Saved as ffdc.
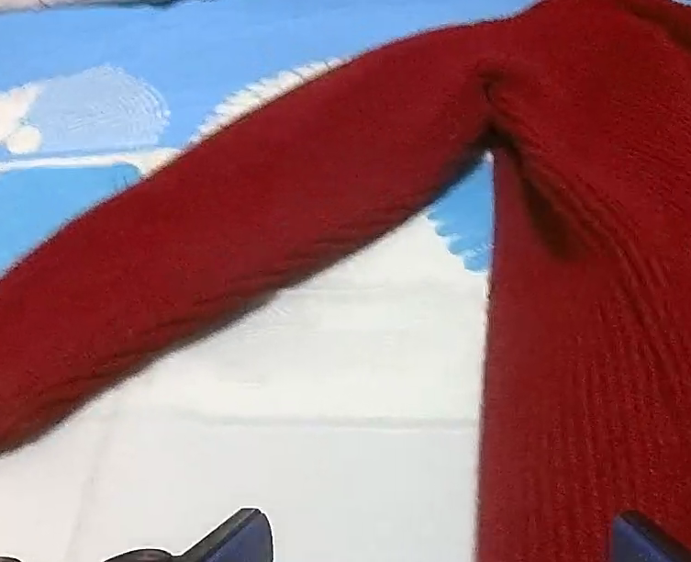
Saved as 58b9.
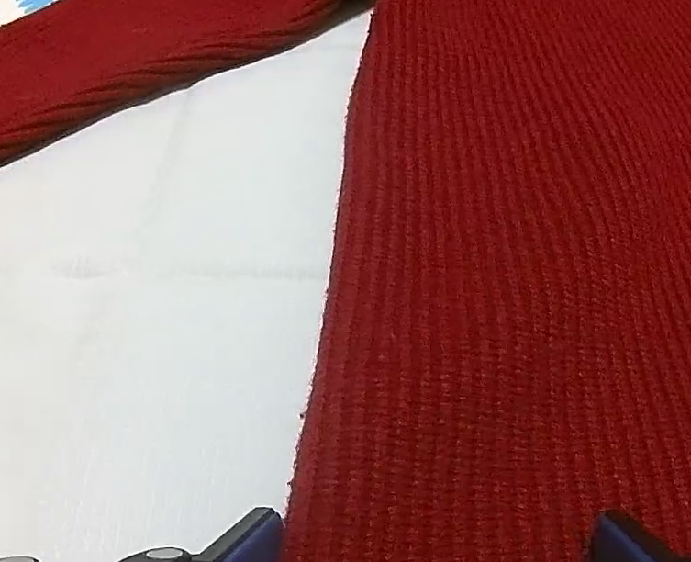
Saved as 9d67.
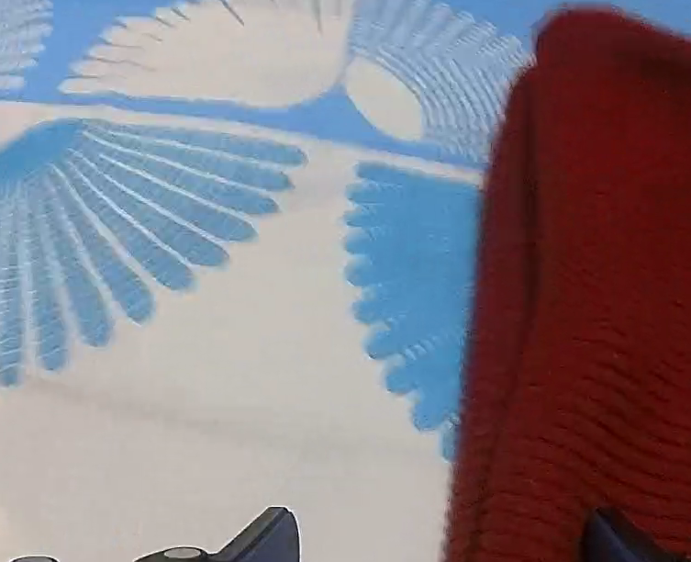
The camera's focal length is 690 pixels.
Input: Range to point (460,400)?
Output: 22.3 cm
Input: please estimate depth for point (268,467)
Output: 20.4 cm
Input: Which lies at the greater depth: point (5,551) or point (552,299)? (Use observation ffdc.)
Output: Point (552,299)
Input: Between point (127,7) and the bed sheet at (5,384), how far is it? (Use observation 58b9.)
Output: 22.8 cm
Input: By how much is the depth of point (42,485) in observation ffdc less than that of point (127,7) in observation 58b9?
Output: 8.6 cm
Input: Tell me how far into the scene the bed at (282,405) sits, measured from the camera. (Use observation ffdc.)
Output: 28.0 cm
